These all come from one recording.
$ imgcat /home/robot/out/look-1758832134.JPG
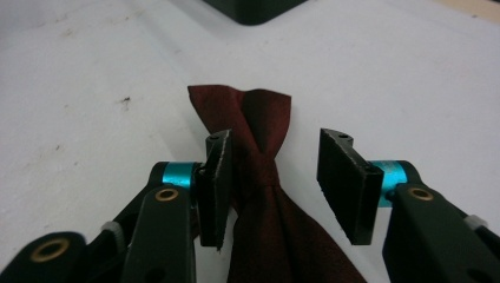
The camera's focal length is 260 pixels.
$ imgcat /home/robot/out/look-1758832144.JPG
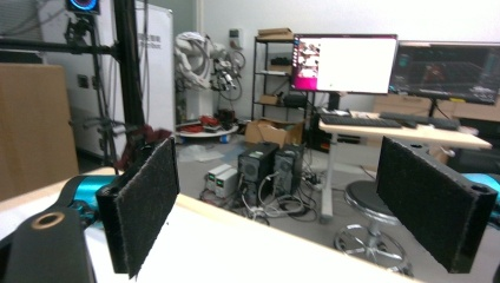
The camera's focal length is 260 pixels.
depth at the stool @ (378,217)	39.8 inches
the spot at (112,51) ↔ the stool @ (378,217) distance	58.1 inches
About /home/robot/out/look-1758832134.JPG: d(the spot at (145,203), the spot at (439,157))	5.4 inches
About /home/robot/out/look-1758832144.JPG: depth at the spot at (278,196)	74.8 inches
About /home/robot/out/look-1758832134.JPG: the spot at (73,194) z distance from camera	5.4 inches
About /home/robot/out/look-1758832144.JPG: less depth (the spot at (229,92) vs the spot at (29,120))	the spot at (29,120)
